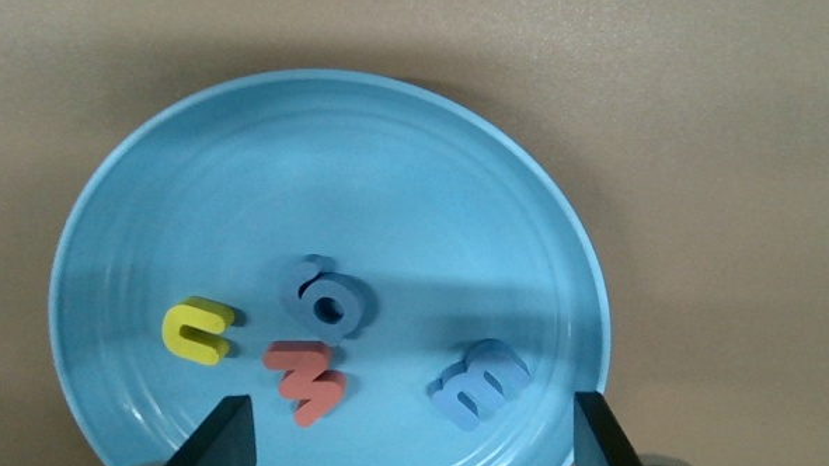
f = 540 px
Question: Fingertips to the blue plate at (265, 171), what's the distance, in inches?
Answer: It measures 3.8 in.

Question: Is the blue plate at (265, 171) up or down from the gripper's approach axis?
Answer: You'd move up.

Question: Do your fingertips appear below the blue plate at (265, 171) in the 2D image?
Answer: Yes.

